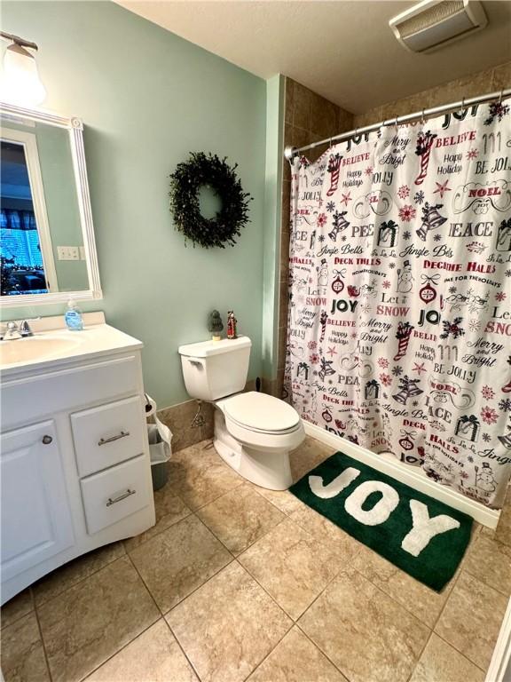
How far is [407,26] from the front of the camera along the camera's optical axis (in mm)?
1387

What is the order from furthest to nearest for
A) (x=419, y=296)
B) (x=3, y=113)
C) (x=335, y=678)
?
(x=419, y=296), (x=3, y=113), (x=335, y=678)

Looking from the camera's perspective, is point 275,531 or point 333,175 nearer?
point 275,531

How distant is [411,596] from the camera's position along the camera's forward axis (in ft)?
3.90

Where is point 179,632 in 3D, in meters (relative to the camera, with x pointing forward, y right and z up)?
(1.07, -0.26, -0.98)

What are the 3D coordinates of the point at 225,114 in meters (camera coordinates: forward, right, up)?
(1.78, -0.17, 1.27)

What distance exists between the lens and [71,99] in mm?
1330

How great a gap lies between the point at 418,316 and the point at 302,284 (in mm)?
747

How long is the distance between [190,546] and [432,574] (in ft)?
3.27

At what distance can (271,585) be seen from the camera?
1218 mm

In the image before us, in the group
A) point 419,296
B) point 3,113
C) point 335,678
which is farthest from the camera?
point 419,296

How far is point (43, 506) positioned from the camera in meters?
1.09

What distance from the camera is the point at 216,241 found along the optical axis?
1.85 meters

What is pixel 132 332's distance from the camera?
1.68m

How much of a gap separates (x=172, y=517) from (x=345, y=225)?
1.77 metres

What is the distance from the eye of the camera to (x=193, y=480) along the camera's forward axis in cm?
176

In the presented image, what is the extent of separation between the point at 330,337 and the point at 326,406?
47cm

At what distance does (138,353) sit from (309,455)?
4.28ft

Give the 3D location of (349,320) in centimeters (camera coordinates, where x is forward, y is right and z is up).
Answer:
(185, 55, 12)

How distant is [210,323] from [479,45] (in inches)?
76.5

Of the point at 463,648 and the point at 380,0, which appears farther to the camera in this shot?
the point at 380,0

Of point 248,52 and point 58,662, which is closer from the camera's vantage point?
point 58,662

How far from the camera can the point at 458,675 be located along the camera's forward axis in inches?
38.2
